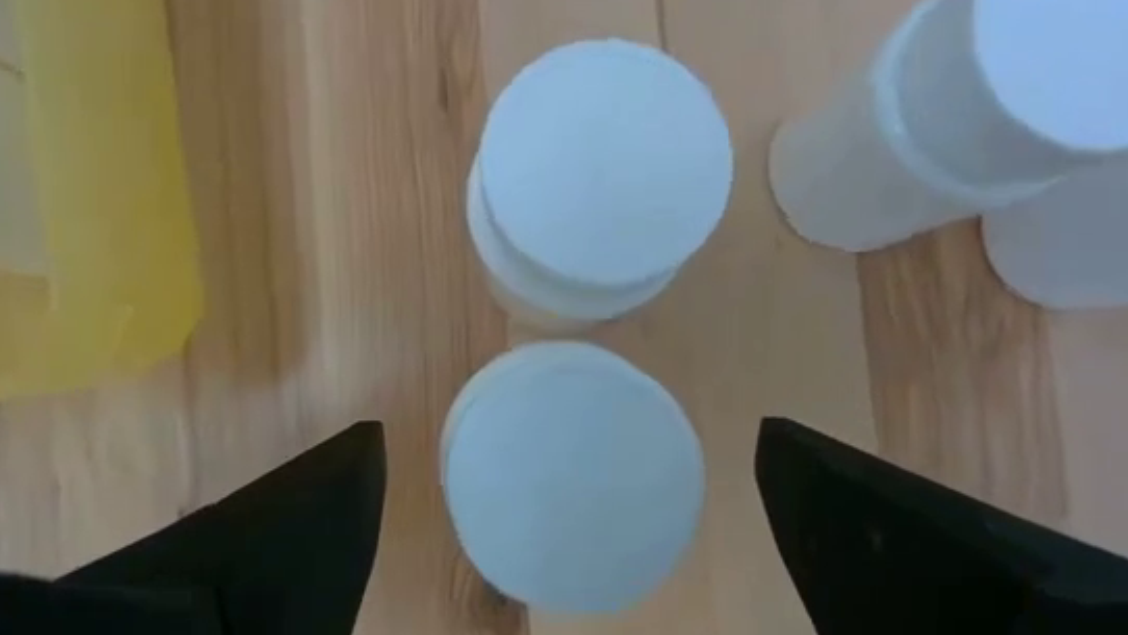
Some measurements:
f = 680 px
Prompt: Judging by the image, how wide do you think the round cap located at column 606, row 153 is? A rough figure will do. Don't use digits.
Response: four centimetres

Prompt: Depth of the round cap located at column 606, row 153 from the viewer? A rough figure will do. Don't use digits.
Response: nine centimetres

